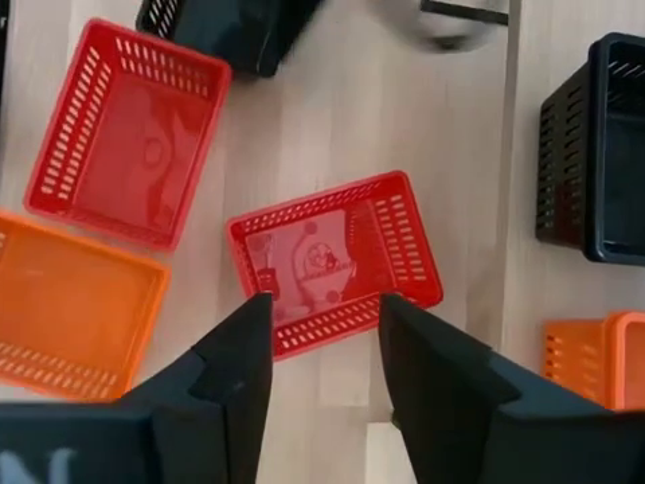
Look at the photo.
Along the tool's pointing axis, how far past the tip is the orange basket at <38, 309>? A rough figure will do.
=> about 22 cm
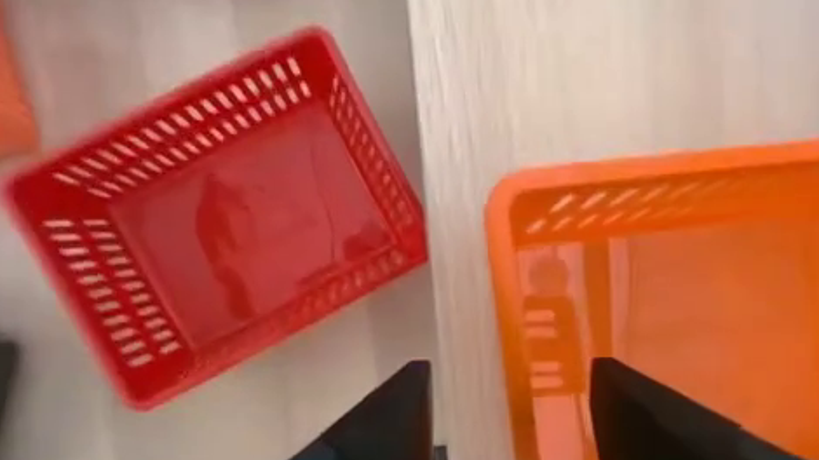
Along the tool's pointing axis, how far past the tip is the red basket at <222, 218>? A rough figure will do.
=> about 19 cm
